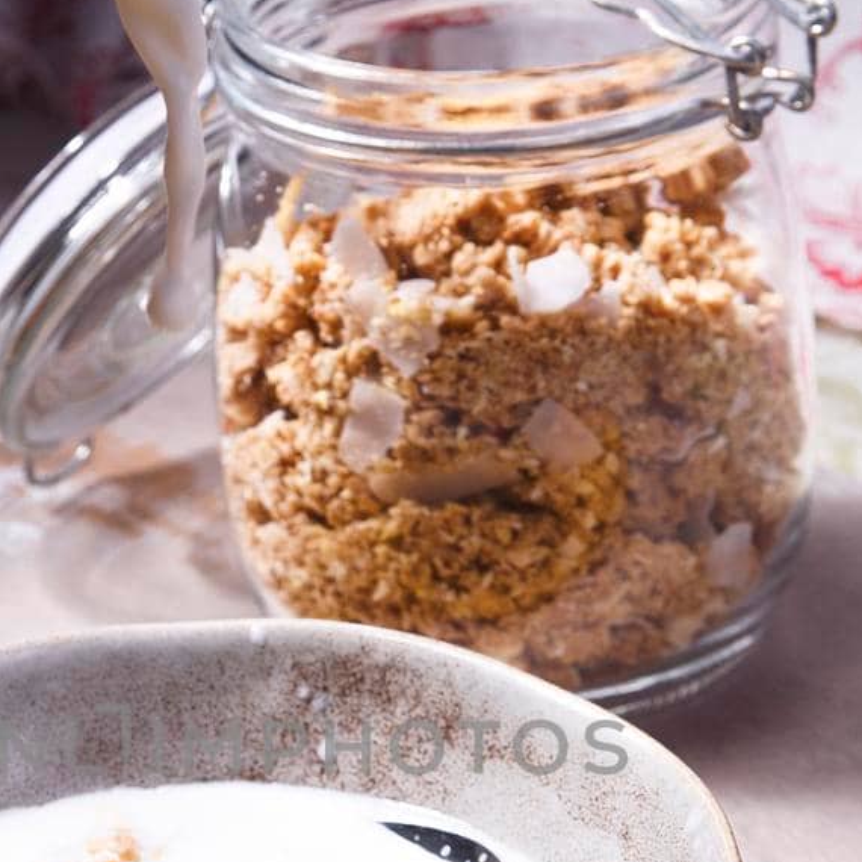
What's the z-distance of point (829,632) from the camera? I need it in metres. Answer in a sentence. That's 0.715 m.
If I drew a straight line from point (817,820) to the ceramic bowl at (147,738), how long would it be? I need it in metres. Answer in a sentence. They're about 0.122 m apart.
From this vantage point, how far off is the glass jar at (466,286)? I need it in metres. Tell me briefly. Looks like 0.632 m.
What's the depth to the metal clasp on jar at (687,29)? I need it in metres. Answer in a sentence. I'd estimate 0.634 m.
